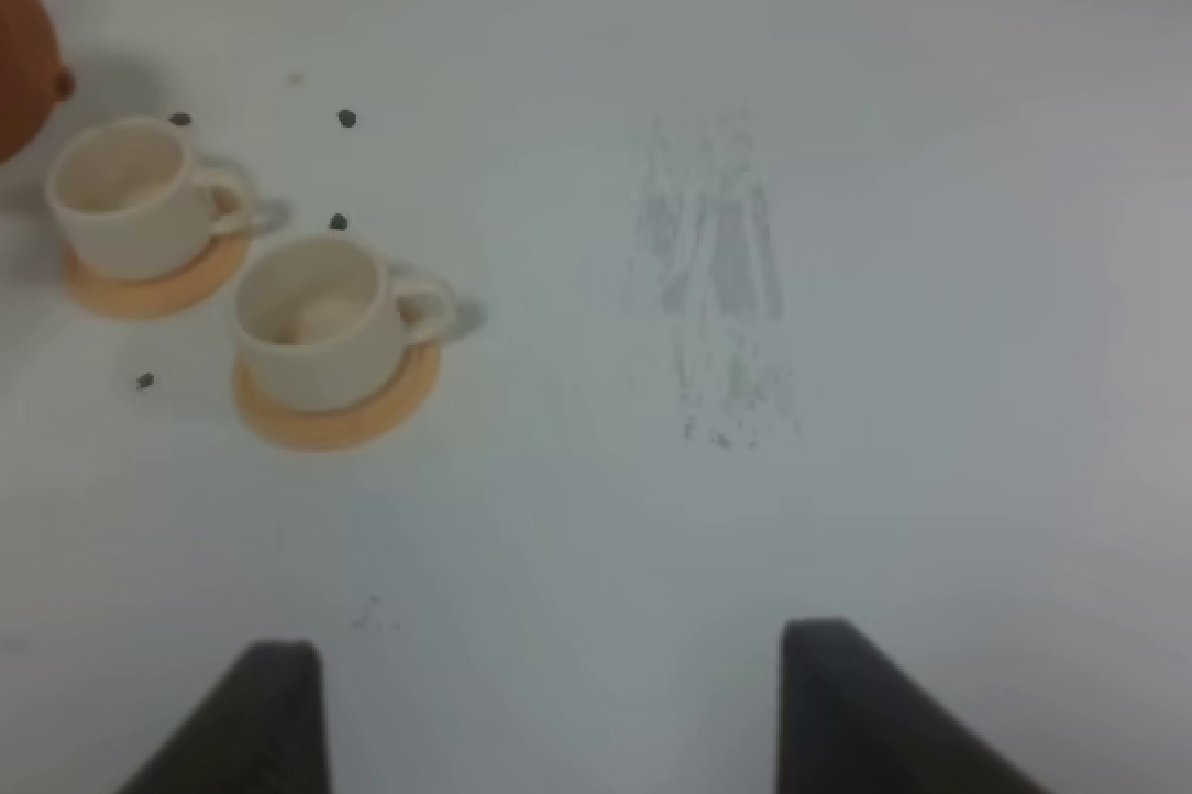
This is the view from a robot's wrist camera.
If a marble started at the white teacup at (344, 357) and rolled straight toward the left edge of the photo, would it cross the photo's centre line?
=> no
Poking the white teacup so it moves away from the image's vertical centre line: left or right side?
=> right
